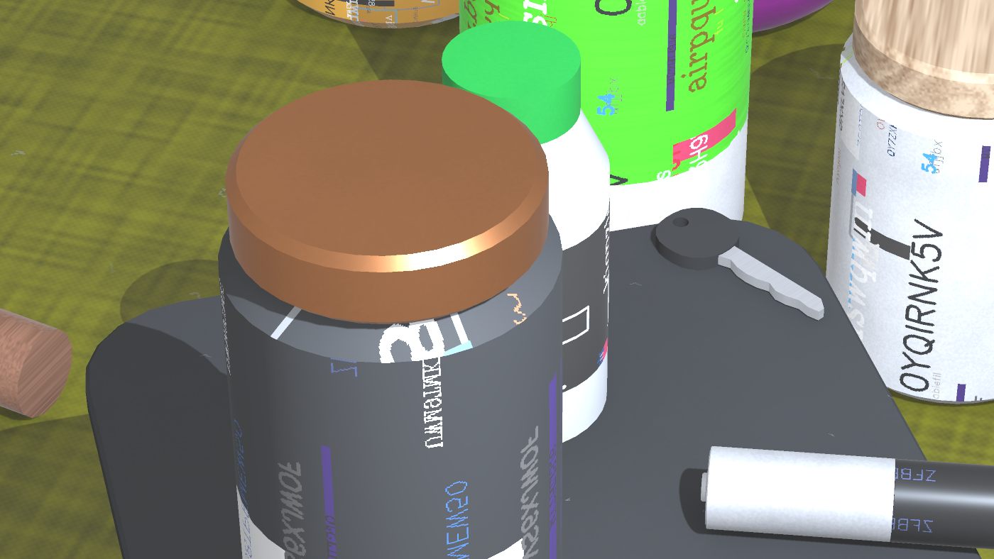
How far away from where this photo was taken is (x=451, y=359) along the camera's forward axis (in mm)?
547

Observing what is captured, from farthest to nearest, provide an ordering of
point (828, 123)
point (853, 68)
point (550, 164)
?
1. point (828, 123)
2. point (853, 68)
3. point (550, 164)

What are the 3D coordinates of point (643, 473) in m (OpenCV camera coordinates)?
(0.033, 0.044, 0.707)

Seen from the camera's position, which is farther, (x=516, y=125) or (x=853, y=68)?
(x=853, y=68)

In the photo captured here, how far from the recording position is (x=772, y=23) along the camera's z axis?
40.69 inches

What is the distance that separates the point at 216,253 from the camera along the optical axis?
966 mm

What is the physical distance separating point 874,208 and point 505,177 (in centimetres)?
33.4

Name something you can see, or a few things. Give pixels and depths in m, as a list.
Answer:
- key [721, 247]: 0.768 m
- jar [393, 329]: 0.545 m

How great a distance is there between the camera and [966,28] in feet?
2.790

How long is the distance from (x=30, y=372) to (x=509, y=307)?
36.7 centimetres

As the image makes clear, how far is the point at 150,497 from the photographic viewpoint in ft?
2.306

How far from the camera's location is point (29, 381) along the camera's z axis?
0.894 m

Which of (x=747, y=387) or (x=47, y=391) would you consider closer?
(x=747, y=387)

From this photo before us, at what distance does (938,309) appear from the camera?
0.878 metres

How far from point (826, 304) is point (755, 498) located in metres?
0.089

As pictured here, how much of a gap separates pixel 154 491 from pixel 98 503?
0.574 ft

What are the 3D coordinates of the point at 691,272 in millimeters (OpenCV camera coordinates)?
(48, -2, 766)

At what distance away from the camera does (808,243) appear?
0.967 m
